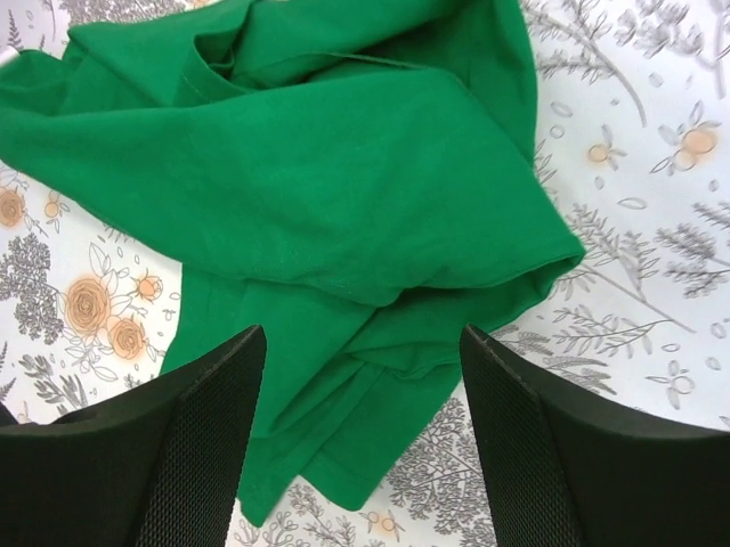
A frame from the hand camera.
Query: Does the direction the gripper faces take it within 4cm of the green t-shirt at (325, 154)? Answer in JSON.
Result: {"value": true}
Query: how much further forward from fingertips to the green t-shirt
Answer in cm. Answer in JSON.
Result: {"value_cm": 8.1}
